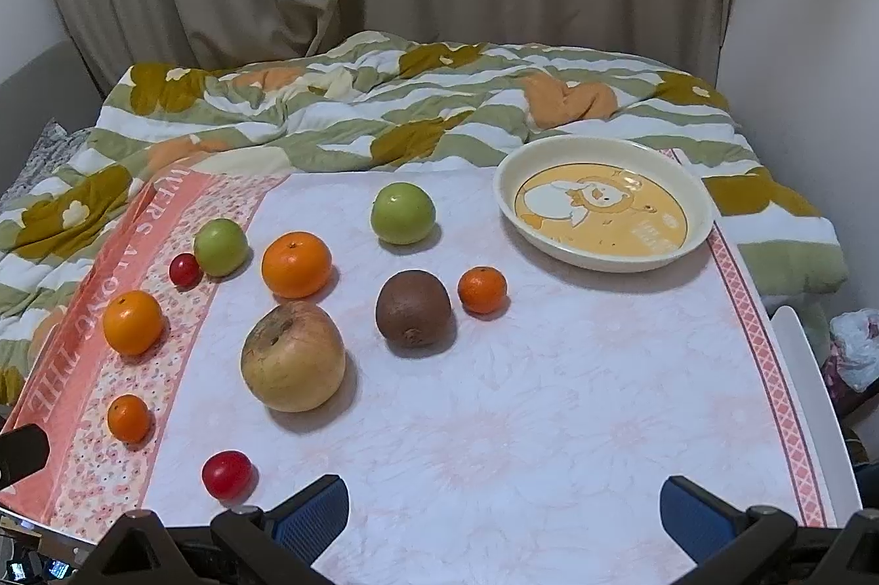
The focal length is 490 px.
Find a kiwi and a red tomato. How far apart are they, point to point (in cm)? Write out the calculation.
Kiwi: pixel (412, 314), depth ≈ 32.9 cm
Red tomato: pixel (225, 471), depth ≈ 27.1 cm
Offset across the image ≈ 15.3 cm
Depth offset = 32.9 - 27.1 = 5.8 cm
Total distance = √(offset across the image² + depth offset²) = √(15.3² + 5.8²) = 16.4 cm
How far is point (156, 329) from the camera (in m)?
0.349
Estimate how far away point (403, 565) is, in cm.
26.2
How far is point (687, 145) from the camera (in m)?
0.860
